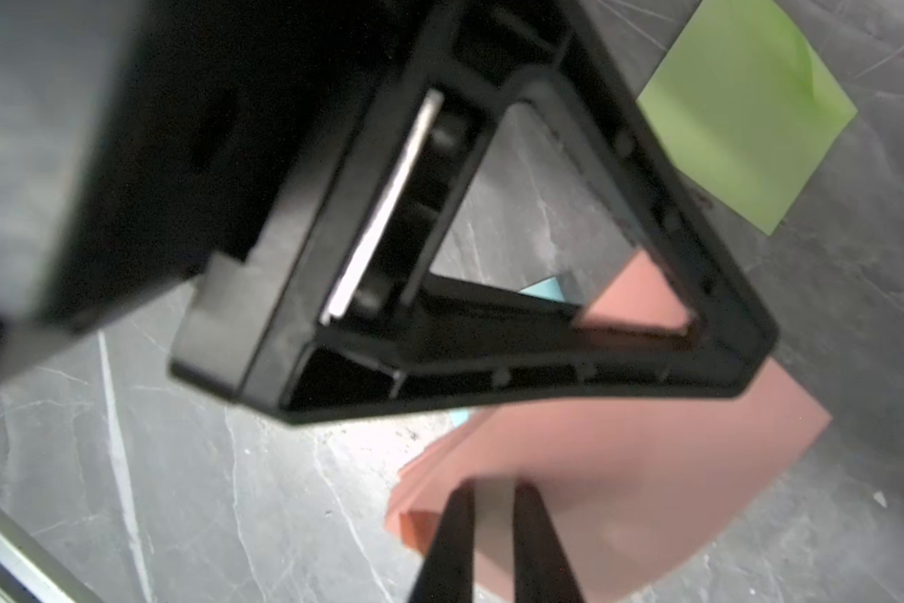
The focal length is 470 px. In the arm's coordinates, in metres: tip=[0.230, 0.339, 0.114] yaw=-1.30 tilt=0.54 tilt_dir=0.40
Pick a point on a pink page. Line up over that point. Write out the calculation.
Pink page: at (643, 471)
Spot straight below the gripper: (501, 395)
Offset right in the image ≈ 0.031 m
Offset up in the image ≈ 0.011 m (measured parallel to the ground, though from here the point appears below the landing spot)
Image right, in the arm's axes = (cos(yaw), sin(yaw)) = (cos(-1.30), sin(-1.30)) = (0.267, -0.964)
Image up, in the arm's axes = (-sin(yaw), cos(yaw)) = (0.964, 0.267)
Move = offset right * image right + offset up * image up = 0.031 * (0.267, -0.964) + 0.011 * (0.964, 0.267) = (0.019, -0.027) m
New position = tip + move = (0.230, 0.339) + (0.019, -0.027) = (0.249, 0.312) m
Distance to move = sqrt(0.019^2 + (-0.027)^2) = 0.033 m
Lined up before moving (within 0.02 m)? 0.033 >= 0.02, so no
